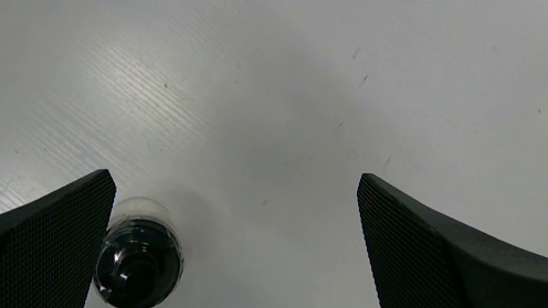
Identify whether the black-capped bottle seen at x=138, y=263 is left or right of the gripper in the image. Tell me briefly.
Left!
